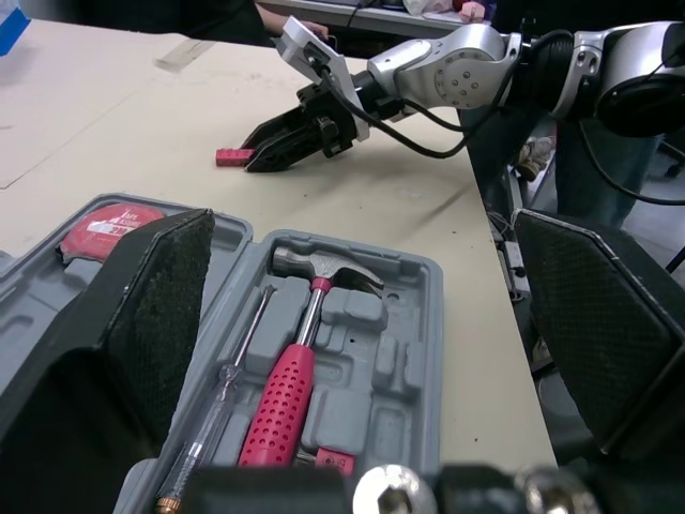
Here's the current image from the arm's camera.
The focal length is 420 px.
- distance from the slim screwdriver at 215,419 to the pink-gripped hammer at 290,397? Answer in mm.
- 35 millimetres
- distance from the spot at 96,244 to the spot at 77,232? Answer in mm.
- 19 millimetres
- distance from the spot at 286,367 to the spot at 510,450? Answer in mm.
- 119 millimetres
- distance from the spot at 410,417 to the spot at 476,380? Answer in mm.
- 56 millimetres
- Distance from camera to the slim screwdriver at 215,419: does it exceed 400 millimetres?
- no
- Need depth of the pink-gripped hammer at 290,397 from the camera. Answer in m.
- 0.196 metres
